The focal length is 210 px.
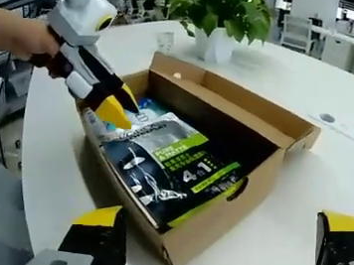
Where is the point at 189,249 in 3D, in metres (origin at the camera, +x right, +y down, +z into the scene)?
(0.006, 0.107, 0.170)

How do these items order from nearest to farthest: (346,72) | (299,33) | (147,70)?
(147,70), (346,72), (299,33)

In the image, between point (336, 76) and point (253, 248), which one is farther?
point (336, 76)

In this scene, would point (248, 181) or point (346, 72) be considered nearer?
point (248, 181)

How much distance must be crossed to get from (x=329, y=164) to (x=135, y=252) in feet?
1.059

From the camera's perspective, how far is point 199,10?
1.884ft

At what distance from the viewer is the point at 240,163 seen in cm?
23.0

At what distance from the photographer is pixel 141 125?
28.3 cm

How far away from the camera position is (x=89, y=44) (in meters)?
0.257

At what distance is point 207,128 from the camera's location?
0.293 m

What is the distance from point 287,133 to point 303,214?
0.159 meters

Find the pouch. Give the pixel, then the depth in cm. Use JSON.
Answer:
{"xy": [176, 167], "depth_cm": 21.8}

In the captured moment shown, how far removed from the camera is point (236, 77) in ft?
1.925

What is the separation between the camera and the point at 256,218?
0.751 feet

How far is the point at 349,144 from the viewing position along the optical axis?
31.9 cm

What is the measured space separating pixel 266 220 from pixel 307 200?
71 millimetres

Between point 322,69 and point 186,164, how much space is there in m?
0.842

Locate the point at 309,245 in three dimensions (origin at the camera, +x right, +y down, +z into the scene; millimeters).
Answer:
(145, 139, 184)
